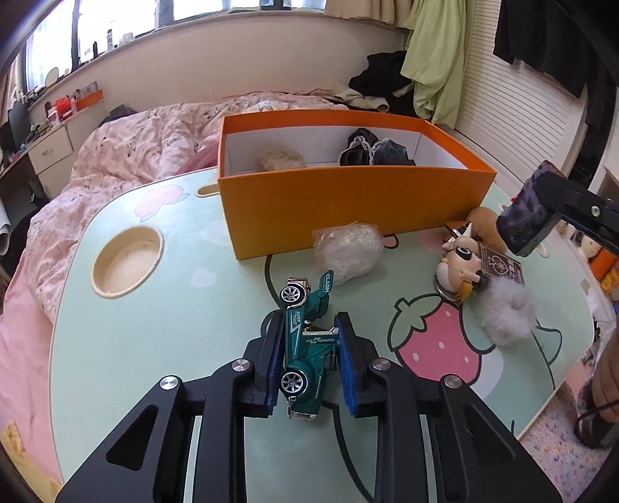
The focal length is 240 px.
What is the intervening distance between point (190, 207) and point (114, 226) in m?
0.089

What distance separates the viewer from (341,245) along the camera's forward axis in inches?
5.39

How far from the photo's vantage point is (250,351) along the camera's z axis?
0.086 metres

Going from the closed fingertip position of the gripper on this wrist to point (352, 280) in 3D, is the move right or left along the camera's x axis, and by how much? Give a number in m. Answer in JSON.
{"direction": "right", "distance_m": 0.030}

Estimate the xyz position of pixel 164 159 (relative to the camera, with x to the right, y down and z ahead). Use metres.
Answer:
(-0.351, -0.245, 0.467)

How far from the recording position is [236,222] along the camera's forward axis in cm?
13.3

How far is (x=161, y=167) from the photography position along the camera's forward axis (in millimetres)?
444

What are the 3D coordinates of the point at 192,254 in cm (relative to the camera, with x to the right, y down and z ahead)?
(-8.7, -0.4, 16.4)

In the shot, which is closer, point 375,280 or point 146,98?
point 375,280

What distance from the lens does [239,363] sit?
7.6 cm

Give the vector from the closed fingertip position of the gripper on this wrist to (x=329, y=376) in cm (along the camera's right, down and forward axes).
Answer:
(1.2, 2.8, -1.5)

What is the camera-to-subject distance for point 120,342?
0.113 meters

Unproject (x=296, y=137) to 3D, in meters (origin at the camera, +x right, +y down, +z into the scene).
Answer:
(-0.012, -0.122, 0.216)

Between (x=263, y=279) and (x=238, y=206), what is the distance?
0.052m

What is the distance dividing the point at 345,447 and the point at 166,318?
0.422ft

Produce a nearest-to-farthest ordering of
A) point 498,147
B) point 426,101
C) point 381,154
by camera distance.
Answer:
point 381,154 < point 498,147 < point 426,101

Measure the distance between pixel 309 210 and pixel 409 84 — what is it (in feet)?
4.046

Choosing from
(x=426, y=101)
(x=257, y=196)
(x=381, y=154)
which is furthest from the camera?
(x=426, y=101)

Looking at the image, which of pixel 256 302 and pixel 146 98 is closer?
pixel 256 302

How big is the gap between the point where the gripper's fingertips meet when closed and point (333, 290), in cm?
3.1

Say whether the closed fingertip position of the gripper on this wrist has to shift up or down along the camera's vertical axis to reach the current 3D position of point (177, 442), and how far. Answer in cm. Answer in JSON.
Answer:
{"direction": "down", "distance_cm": 1.8}

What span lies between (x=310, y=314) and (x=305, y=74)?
142.9cm

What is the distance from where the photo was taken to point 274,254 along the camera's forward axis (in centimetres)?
16.7

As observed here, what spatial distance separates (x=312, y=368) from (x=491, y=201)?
0.331 m

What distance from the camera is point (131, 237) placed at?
17.5cm

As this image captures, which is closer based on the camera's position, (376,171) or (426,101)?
(376,171)

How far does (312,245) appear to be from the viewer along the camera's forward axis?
16.8 cm
